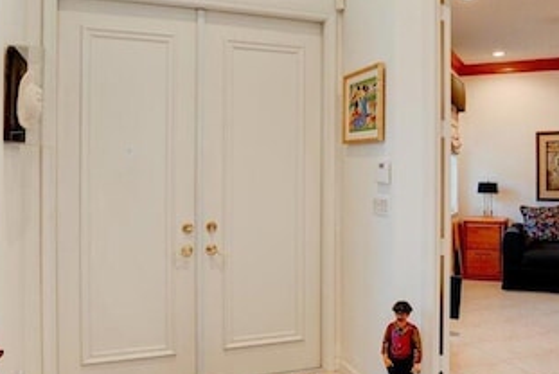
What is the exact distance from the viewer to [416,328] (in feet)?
8.20

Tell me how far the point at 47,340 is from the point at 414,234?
1982mm

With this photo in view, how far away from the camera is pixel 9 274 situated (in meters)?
2.56

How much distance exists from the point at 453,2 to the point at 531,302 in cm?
303

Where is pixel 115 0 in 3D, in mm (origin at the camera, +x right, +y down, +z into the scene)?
(-871, -1017, 3115)

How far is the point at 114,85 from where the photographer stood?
10.3 feet

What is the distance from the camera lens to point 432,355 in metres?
2.65

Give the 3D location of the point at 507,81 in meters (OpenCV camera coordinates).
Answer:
(2.96, -1.36, 6.75)

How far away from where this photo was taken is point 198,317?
3288 millimetres

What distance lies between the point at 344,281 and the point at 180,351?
1038mm

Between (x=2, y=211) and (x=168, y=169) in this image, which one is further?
(x=168, y=169)

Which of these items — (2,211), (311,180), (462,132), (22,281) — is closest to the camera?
(2,211)

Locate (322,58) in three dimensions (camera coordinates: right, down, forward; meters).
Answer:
(0.28, -0.81, 3.41)

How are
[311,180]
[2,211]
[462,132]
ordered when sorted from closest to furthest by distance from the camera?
1. [2,211]
2. [311,180]
3. [462,132]

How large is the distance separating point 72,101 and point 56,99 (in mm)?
76

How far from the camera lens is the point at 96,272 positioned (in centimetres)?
314

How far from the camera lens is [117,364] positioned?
3184 millimetres

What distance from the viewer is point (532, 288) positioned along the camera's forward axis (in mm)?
5768

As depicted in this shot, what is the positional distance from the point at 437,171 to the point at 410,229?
31 centimetres

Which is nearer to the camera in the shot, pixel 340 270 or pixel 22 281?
pixel 22 281

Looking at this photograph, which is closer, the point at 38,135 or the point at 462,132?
the point at 38,135

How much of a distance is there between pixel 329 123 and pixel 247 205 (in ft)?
2.37

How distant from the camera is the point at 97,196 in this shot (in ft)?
10.3
